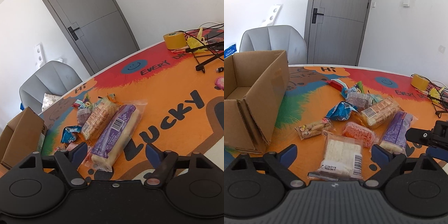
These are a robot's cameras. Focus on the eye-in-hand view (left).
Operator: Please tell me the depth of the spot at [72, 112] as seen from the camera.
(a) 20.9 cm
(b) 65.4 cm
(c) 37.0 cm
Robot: c
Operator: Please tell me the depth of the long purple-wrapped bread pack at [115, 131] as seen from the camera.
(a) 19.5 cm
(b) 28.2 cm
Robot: a
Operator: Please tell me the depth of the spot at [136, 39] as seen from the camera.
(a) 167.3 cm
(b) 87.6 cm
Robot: a
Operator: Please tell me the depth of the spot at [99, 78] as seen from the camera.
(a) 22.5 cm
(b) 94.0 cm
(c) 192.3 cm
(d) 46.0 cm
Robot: d
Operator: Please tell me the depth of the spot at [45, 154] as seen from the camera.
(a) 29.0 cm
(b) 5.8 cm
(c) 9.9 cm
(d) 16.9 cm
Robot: a
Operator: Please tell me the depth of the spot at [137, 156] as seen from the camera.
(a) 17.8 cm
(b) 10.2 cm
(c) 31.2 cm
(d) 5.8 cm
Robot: a
